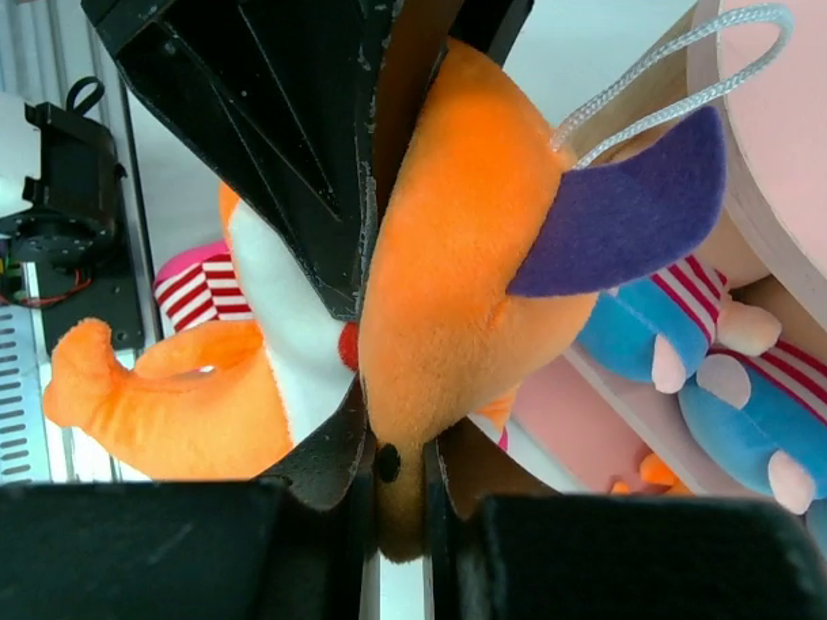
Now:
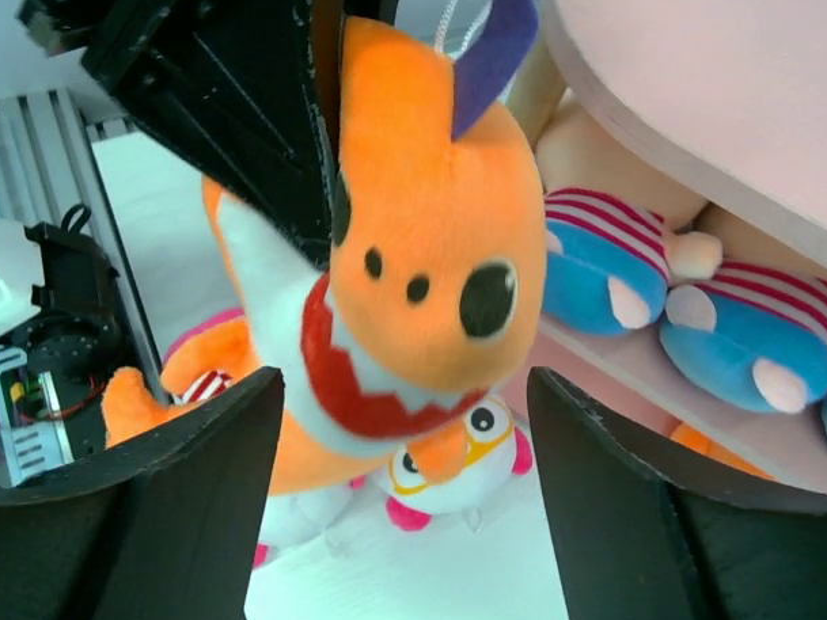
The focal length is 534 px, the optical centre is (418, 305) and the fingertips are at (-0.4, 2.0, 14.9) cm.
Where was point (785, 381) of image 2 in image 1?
[797, 480]
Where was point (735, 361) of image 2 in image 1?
[753, 445]
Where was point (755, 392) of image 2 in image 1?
[764, 481]
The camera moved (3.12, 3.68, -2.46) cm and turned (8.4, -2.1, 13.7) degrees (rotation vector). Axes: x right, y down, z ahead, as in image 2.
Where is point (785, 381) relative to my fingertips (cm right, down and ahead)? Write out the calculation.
Same point in image 1: (797, 480)
Lens distortion: small
Without the rotation = (797, 480) rotated by (-8.4, 2.1, -13.7) degrees = (890, 470)
Shift in x = 890 - 785 = 105 px
Pixels from centre = 890 - 418 = 472 px
Depth = (focal length * move right - pixels from centre * move ahead) / shift = (534 * 3.12 - 472 * (-2.46)) / 105 = (1666.08 - (-1161.12)) / 105 = 2827.2 / 105 = 26.9 cm
Right of the camera: about 18.8 cm
Down from the camera: about 3.9 cm
Offset = (right, down, depth) - fingertips = (18.8, 3.9, 26.9) - (-0.4, 2.0, 14.9) = (19.2, 1.9, 12.0) cm
Between the fingers? no
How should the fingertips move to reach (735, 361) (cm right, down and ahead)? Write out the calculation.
Same point in image 1: (753, 445)
Lens distortion: small
Without the rotation = (753, 445) rotated by (-8.4, 2.1, -13.7) degrees = (830, 443)
Shift in x = 830 - 735 = 95 px
Pixels from centre = 830 - 418 = 412 px
Depth = (focal length * move right - pixels from centre * move ahead) / shift = (534 * 3.12 - 412 * (-2.46)) / 95 = (1666.08 - (-1013.52)) / 95 = 2679.6 / 95 = 28.2 cm
Right of the camera: about 17.0 cm
Down from the camera: about 3.0 cm
Offset = (right, down, depth) - fingertips = (17.0, 3.0, 28.2) - (-0.4, 2.0, 14.9) = (17.4, 1.0, 13.3) cm
Between the fingers? no
